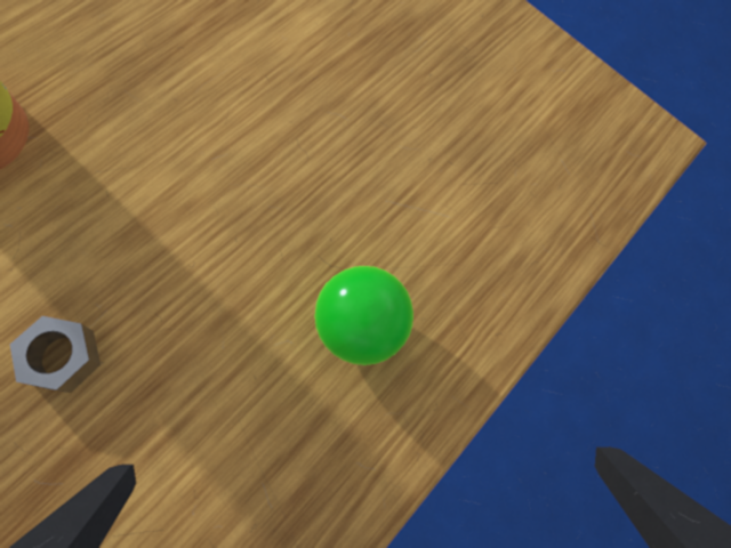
| point-to-point distance the nut @ (x=39, y=343)–the ball @ (x=363, y=315) | 12.8 cm. |
| distance camera to the ball @ (x=363, y=315) | 19.3 cm. |
| the nut @ (x=39, y=343) depth | 20.6 cm. |
| 3D dist the spot at (x=206, y=264) to the spot at (x=181, y=486) | 9.1 cm. |
| more remote of the spot at (x=547, y=238) and the spot at (x=623, y=517) | The spot at (x=623, y=517). |
| estimated depth of the spot at (x=479, y=384) | 23.0 cm. |
